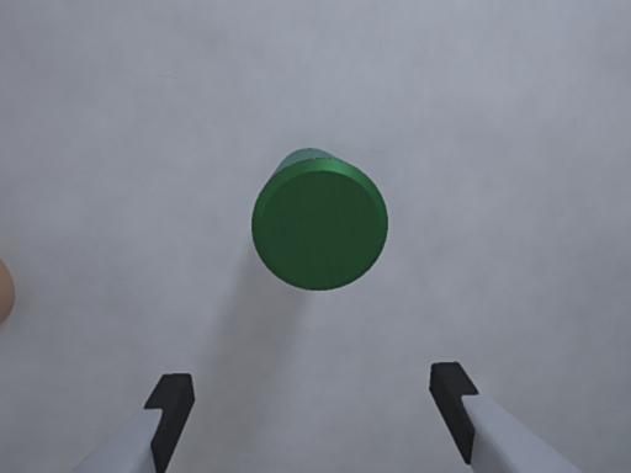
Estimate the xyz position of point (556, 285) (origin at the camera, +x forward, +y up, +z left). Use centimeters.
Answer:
(28.9, -4.2, -20.7)

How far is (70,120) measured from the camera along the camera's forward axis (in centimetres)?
23.5

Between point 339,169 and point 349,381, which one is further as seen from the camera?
point 349,381

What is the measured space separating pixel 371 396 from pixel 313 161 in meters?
0.264

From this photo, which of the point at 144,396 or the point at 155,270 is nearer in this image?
the point at 155,270

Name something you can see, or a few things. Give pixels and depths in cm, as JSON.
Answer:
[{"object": "can", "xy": [318, 222], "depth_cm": 12.5}]

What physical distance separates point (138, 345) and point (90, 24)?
24.0 centimetres

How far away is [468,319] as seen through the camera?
295 mm

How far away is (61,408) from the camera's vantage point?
300 millimetres

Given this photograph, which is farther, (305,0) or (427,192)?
(427,192)

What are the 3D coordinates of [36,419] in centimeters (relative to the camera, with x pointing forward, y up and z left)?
(30.2, -16.4, 25.0)

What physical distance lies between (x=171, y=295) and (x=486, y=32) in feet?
0.995

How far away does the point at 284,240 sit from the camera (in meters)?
0.127

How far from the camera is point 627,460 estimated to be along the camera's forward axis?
0.351 m

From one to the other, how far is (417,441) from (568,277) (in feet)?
0.679

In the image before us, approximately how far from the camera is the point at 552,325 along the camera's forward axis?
301mm

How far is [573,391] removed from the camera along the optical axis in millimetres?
322

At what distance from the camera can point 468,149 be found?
25.3 cm
